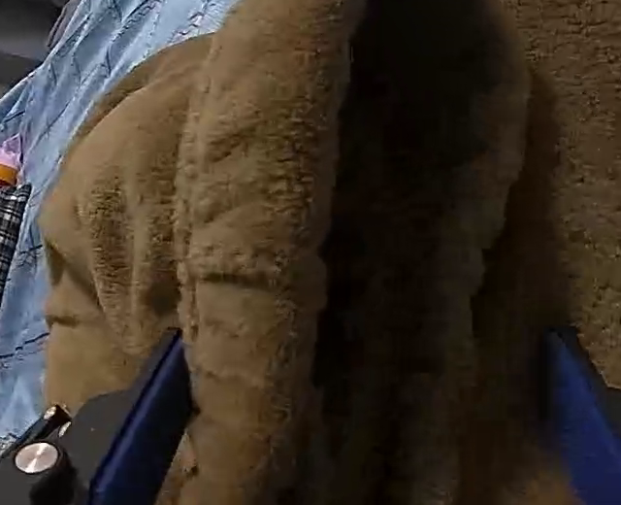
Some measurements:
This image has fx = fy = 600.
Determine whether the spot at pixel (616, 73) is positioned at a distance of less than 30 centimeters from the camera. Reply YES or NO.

YES

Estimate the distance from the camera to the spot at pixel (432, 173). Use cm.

11.8

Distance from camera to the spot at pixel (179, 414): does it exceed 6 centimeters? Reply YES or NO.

YES

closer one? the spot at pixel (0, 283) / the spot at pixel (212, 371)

spot at pixel (212, 371)

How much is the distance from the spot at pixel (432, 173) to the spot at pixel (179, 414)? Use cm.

6.8

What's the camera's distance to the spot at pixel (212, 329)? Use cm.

10.2

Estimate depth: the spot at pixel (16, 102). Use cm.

109.3

